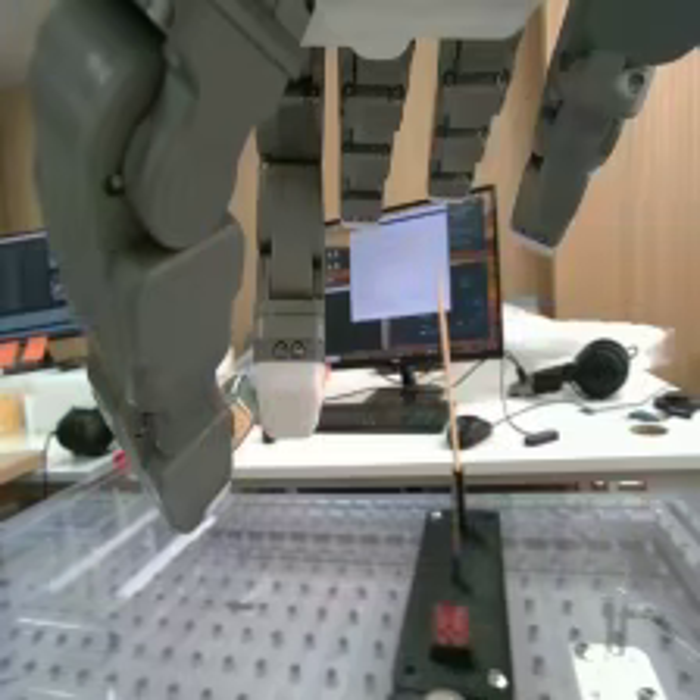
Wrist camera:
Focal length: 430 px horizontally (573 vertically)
Question: How far into the scene is pixel (154, 517), counting from the camera? (Unit: m) Format: JSON
Answer: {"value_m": 0.50}

Question: Which of the two, pixel (542, 473) or pixel (485, 279), is further from the camera? Format: JSON
Answer: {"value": "pixel (485, 279)"}

Question: Distance of pixel (673, 379) from the lens? (Unit: m) Format: JSON
Answer: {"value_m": 2.20}

Question: Quick one: how much further out is pixel (457, 232) than pixel (82, 632)? (Unit: m) Format: JSON
Answer: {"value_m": 0.74}

